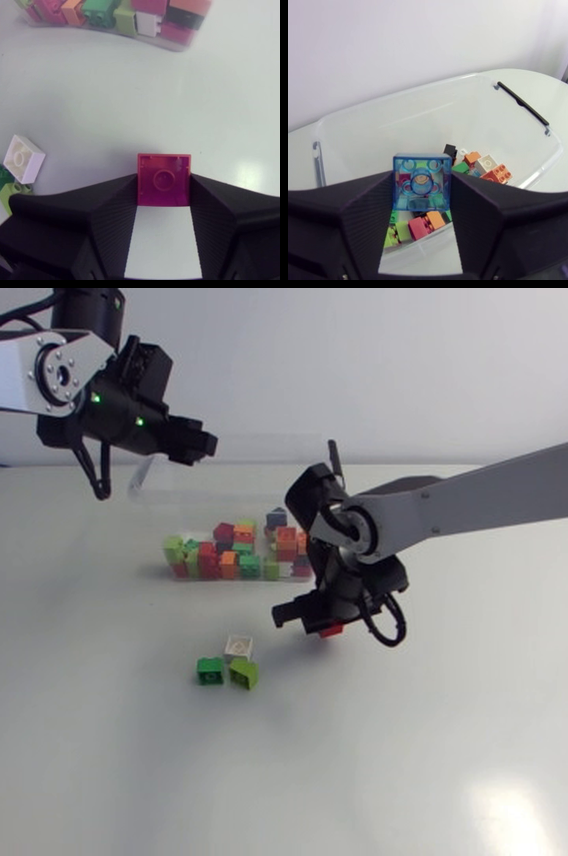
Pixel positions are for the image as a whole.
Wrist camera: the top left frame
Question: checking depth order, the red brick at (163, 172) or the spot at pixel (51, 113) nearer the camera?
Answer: The red brick at (163, 172) is the nearer one.

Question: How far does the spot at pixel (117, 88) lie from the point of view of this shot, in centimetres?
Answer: Depth: 15.5 centimetres.

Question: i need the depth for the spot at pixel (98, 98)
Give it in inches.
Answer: Somewhere near 6.1 inches.

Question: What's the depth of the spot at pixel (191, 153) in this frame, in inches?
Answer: 5.6 inches.

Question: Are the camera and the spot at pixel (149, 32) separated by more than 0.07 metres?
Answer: yes

